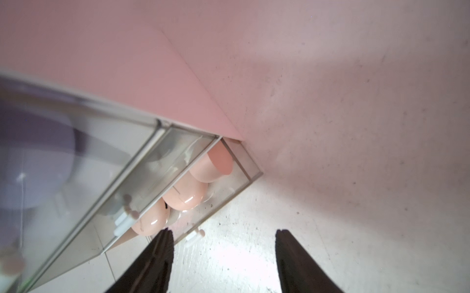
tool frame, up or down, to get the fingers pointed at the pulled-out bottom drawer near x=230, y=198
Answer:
down
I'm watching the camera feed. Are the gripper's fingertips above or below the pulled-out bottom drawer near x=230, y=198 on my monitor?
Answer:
below
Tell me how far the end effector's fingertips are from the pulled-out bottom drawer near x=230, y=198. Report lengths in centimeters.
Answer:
5.8 cm
